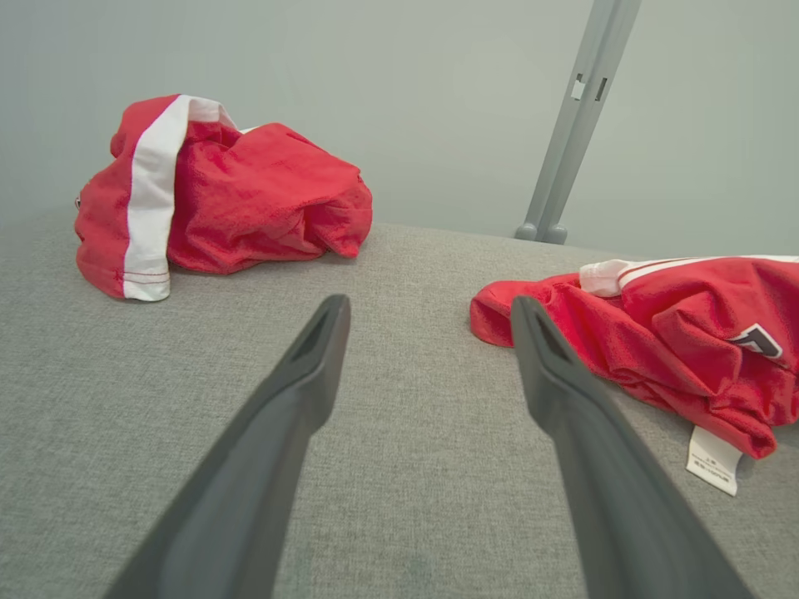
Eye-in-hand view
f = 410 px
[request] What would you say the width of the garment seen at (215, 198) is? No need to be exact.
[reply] roughly 12 centimetres
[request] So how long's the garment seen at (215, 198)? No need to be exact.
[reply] roughly 18 centimetres
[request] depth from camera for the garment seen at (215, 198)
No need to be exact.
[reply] roughly 27 centimetres
